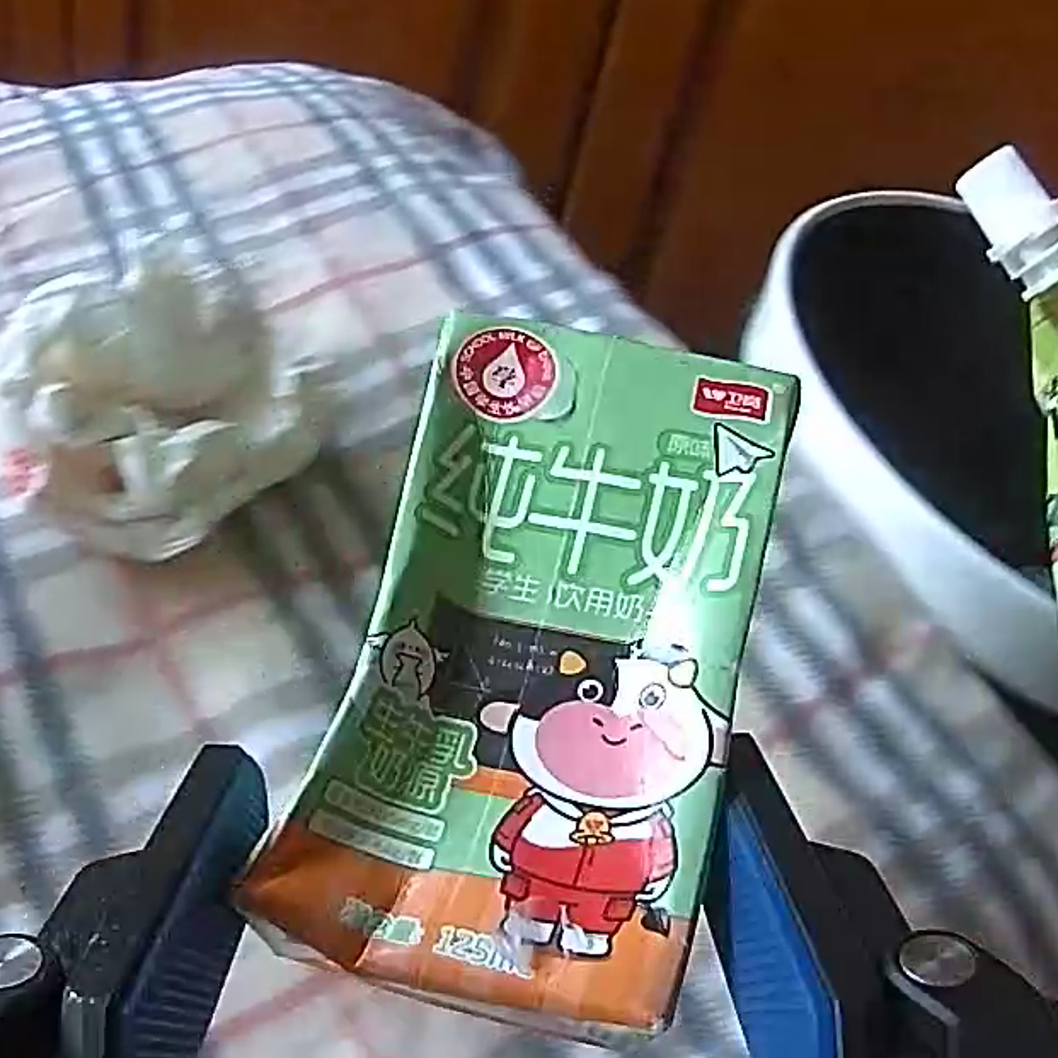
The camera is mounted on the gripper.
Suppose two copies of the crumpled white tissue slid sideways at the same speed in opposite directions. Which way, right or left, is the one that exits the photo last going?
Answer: right
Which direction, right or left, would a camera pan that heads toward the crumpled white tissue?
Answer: left
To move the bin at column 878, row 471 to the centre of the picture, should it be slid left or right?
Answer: left
